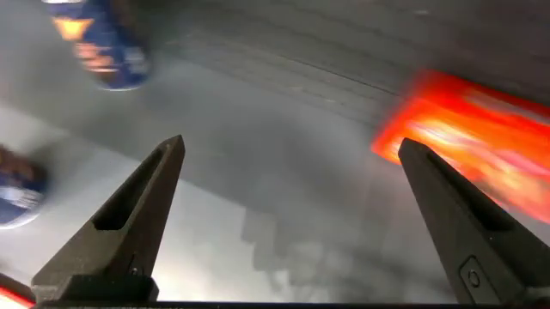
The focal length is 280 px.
pixel of the blurred blue can - (x=98, y=47)
